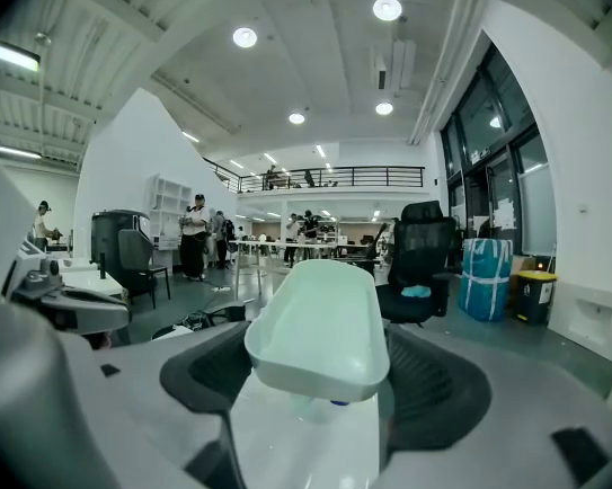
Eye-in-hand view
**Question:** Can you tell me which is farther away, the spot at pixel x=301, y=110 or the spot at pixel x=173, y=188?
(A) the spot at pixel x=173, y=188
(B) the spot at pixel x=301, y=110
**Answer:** (B) the spot at pixel x=301, y=110

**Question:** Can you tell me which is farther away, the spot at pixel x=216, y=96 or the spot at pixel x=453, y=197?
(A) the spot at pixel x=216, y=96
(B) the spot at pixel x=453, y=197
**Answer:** (A) the spot at pixel x=216, y=96

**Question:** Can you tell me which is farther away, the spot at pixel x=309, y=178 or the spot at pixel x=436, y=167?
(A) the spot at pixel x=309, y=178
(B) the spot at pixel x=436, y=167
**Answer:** (A) the spot at pixel x=309, y=178

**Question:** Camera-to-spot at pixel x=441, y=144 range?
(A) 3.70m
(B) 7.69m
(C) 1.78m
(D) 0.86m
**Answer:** (A) 3.70m

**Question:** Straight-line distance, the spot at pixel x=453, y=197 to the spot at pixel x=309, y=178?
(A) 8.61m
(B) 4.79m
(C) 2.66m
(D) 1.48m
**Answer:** (B) 4.79m

